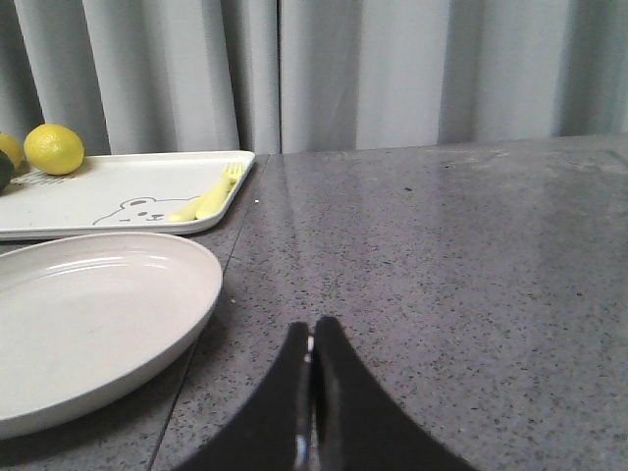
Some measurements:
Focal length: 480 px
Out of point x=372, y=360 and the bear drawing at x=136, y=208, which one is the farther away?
the bear drawing at x=136, y=208

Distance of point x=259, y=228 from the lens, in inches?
around 17.8 inches

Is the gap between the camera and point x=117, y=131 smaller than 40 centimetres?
no

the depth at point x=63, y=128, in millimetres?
around 635 millimetres

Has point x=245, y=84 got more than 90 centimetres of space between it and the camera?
no

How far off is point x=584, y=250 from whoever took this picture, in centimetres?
around 37.3 centimetres

